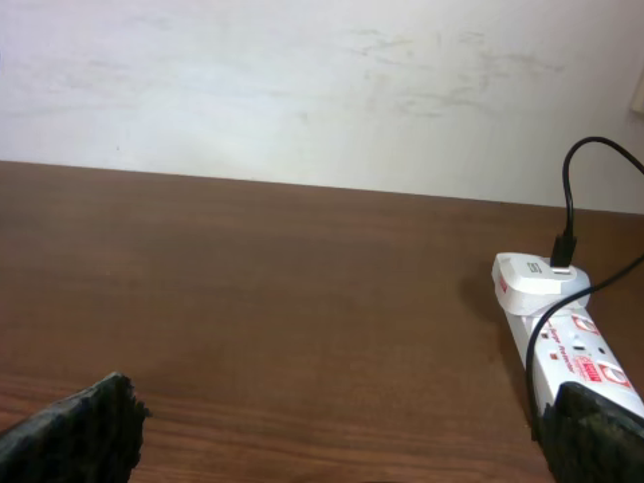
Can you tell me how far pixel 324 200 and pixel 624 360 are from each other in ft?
1.254

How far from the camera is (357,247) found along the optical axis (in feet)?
1.595

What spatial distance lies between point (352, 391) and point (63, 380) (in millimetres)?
202

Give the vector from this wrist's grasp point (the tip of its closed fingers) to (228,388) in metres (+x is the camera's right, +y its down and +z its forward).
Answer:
(-0.070, 0.069, 0.215)

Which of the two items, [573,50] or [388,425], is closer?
[388,425]

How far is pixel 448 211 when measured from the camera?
0.577 m

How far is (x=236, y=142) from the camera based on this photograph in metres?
0.616

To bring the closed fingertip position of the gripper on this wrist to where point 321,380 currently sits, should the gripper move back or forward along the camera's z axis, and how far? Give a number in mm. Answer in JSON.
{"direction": "forward", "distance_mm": 222}

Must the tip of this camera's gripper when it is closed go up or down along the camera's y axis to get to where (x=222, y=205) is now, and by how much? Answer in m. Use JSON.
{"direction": "up", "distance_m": 0.080}

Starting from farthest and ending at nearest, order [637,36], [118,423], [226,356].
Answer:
[637,36] → [226,356] → [118,423]

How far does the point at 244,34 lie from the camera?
1.791ft

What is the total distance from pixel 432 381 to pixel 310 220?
27.3 centimetres

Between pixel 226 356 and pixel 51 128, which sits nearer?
pixel 226 356

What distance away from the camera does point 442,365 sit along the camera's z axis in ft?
1.091

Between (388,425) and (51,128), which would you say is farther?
(51,128)

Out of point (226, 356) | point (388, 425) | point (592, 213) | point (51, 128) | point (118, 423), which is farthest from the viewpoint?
point (51, 128)

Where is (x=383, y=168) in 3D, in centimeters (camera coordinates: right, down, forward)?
(8.7, -10.3, 61.0)

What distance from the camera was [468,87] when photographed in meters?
0.544

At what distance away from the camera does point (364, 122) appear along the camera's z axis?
58.1 cm

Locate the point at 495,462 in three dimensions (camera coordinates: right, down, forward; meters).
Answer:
(0.108, 0.137, 0.263)

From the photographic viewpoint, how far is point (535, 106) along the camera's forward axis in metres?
0.545

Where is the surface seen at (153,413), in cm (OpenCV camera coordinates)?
(-10.9, 11.3, 28.9)

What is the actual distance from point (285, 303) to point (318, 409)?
12.0cm

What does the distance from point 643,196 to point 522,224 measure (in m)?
0.203

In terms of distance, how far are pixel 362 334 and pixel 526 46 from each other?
0.411 meters

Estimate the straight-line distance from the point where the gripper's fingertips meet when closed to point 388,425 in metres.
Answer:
0.213

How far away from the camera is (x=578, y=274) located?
0.342m
